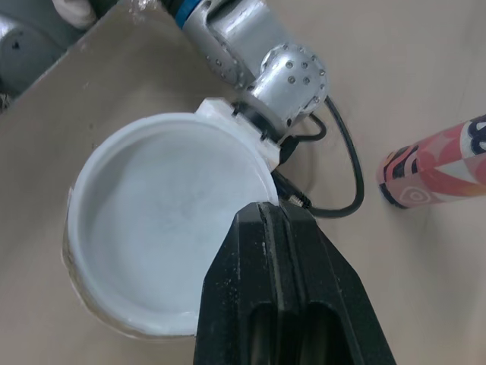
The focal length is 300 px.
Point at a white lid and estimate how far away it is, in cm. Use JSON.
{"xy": [159, 193], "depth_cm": 10.2}
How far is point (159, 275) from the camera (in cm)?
9.7
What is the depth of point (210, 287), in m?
0.061
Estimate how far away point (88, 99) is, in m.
0.234
